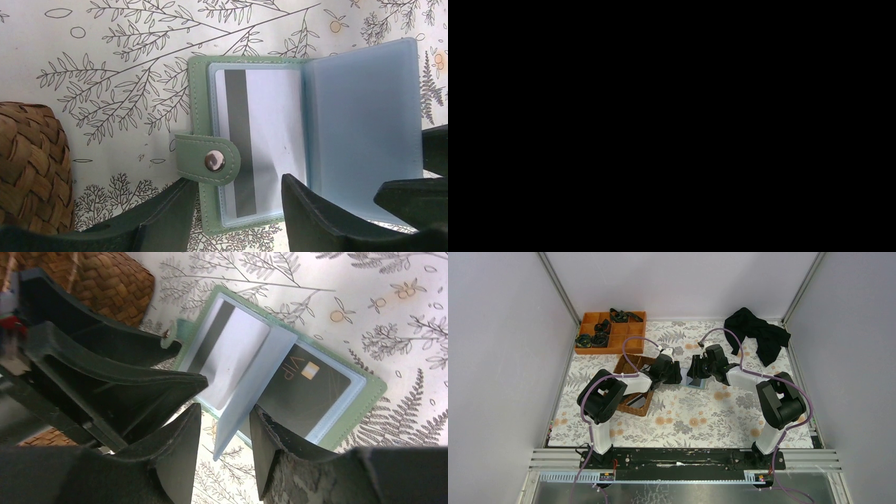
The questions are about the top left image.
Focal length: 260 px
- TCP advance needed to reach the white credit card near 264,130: 2.4 cm
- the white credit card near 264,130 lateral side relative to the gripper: right
